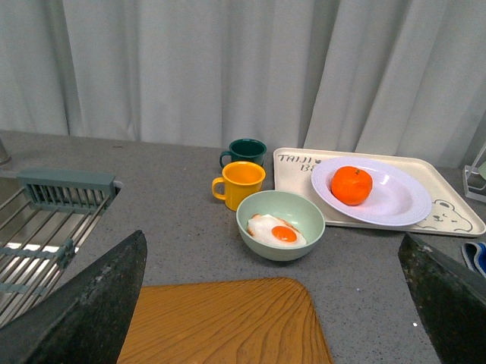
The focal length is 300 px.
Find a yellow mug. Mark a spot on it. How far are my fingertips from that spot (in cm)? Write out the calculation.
Where the fingertips would meet: at (273, 241), depth ≈ 10.2 cm
Yellow mug: at (244, 177), depth ≈ 57.5 cm
Forward = object depth − fingertip depth = 57.5 − 10.2 = 47.3 cm
Right of the fingertips ≈ -0.7 cm
Down from the fingertips ≈ -3.5 cm
Distance = √(forward² + right² + down²) = √(47.3² + (-0.7)² + (-3.5)²) = 47.4 cm
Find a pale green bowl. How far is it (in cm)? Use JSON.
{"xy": [289, 206], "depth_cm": 51.5}
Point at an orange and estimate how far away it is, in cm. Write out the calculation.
Position in the image: (351, 183)
Opposite edges: (333, 176), (369, 194)
Apparent span = √((369 − 333)² + (194 − 176)²) = 40 px
Physical span ≈ 7.2 cm
Distance = focal length × physical span / apparent span = 300 × 7.2 / 40 = 54.0 cm
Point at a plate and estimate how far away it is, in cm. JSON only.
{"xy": [399, 201], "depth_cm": 61.0}
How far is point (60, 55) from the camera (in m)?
0.691
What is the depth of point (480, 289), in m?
0.072
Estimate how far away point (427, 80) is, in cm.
64.6
